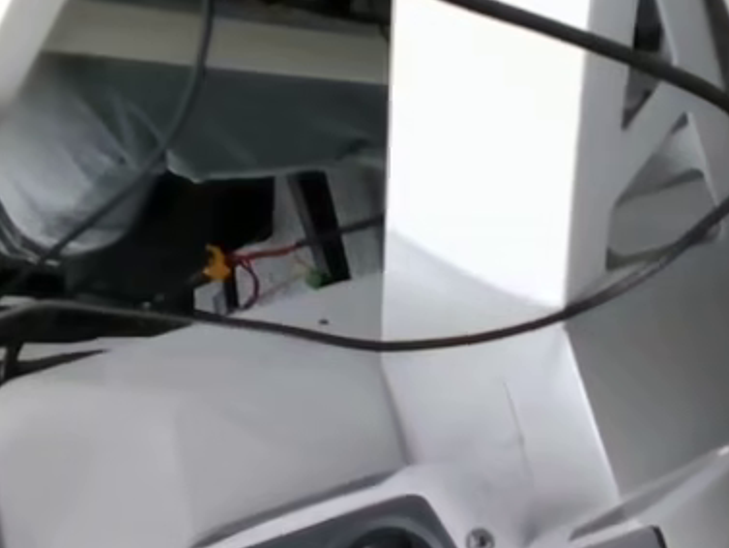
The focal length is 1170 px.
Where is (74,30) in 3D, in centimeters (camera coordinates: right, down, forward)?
(-43.0, -36.2, 176.0)

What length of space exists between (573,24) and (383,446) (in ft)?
1.28

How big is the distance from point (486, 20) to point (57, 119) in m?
1.77

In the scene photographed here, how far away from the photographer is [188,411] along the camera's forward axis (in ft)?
2.77

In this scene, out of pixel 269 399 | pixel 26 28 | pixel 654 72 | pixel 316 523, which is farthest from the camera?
pixel 26 28

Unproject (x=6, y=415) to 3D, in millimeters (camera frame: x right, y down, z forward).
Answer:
(-259, 102, 861)

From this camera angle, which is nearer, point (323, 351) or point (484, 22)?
point (484, 22)

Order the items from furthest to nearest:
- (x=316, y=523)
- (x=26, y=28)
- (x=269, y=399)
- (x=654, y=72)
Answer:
(x=26, y=28) > (x=269, y=399) > (x=316, y=523) > (x=654, y=72)

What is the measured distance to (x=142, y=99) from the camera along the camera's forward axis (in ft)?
7.09

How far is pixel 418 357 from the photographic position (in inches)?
31.44

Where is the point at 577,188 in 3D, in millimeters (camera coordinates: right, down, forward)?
(109, -44, 600)

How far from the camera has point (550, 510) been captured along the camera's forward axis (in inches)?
27.53

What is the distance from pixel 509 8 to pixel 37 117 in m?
1.82

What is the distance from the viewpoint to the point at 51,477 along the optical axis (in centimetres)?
83.9

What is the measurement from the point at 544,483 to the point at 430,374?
0.397 ft

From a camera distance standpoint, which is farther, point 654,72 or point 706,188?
point 706,188

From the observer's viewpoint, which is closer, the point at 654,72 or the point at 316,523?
the point at 654,72

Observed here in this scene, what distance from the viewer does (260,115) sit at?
8.067 feet

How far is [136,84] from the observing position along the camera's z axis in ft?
6.97

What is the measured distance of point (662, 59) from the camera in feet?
1.94

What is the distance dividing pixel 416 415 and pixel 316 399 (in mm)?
81

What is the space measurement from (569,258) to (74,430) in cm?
40.5

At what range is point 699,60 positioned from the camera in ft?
1.96
